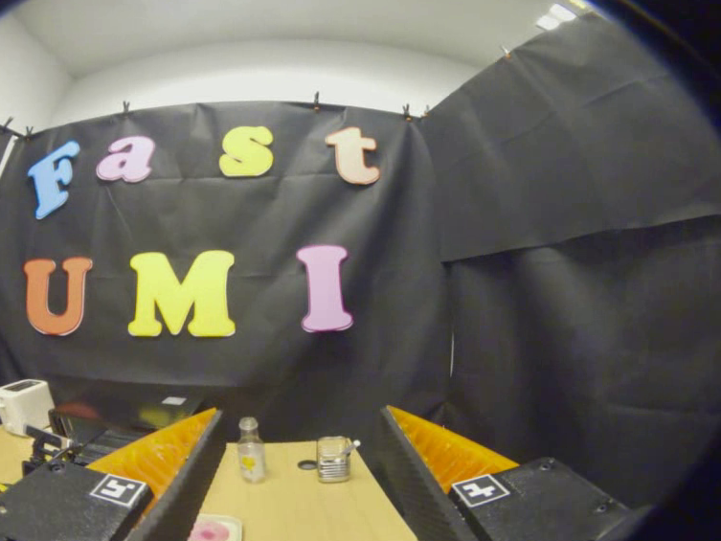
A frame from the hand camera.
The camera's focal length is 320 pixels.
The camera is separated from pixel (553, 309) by 27.0 in.
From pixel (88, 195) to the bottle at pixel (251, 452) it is 42.5 in.
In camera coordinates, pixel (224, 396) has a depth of 32.2 in.
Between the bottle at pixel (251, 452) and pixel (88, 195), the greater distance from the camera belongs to pixel (88, 195).
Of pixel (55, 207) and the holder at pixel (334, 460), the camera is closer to the holder at pixel (334, 460).
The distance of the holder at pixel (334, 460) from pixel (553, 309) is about 26.9 in.
